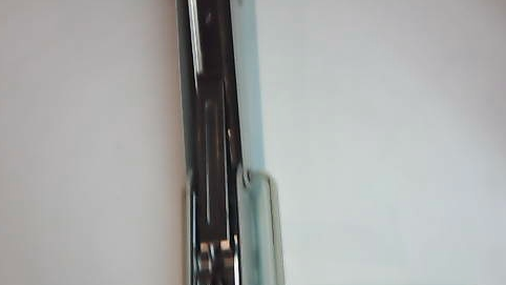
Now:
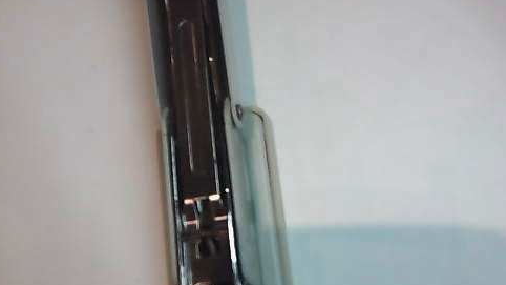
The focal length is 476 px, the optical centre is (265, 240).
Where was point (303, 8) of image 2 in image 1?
[302, 93]
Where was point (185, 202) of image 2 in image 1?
[201, 247]
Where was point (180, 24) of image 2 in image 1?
[206, 105]
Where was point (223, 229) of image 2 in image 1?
[230, 270]
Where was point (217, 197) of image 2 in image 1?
[227, 244]
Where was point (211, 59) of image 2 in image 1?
[226, 133]
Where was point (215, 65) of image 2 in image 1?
[229, 138]
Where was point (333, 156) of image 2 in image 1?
[328, 211]
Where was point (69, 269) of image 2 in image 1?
out of view
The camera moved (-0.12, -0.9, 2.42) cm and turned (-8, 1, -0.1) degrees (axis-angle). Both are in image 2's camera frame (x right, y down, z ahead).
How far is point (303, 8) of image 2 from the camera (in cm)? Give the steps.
Match in image 1: (302, 93)
Lens distortion: small
Without the rotation = (302, 93) rotated by (8, -1, 0.1) degrees = (296, 17)
Disparity in y = 17 - 8 = 9 px, too small to triangulate
Depth: about 16.2 cm
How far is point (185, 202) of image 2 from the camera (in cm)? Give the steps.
Match in image 1: (201, 247)
Lens distortion: small
Without the rotation = (201, 247) rotated by (8, -1, 0.1) degrees = (192, 180)
Disparity in y = 180 - 202 = -22 px
Pixels from centre = 180 - 240 = -60 px
Depth = (focal length * move down - pixels from centre * move ahead) / disparity = (476 * (-0.9) - (-60) * 2.42) / (-22) = (-428.4 - (-145.2)) / (-22) = -283.2 / (-22) = 12.9 cm
